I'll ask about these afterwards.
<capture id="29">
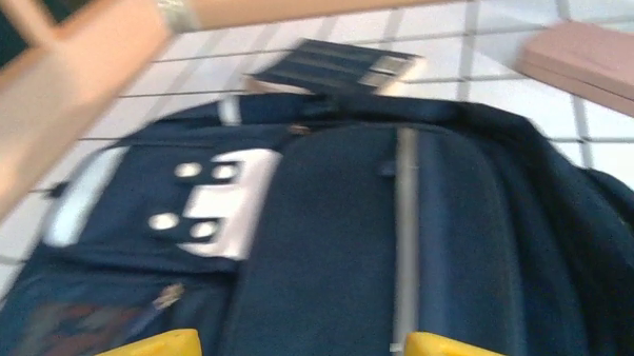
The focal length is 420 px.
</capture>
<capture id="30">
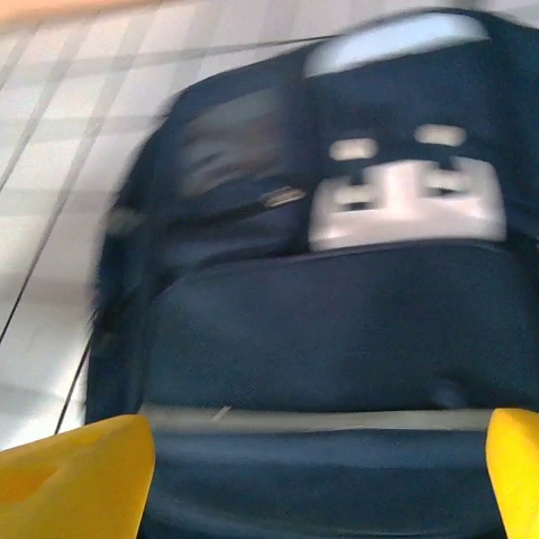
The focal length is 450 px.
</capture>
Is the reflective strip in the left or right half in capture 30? right
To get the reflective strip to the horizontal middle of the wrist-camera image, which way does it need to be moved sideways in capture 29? right
